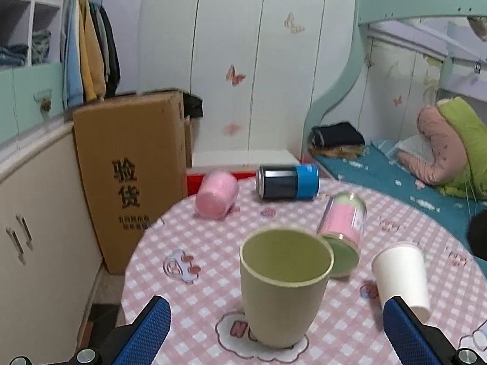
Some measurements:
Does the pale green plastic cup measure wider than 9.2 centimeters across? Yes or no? No
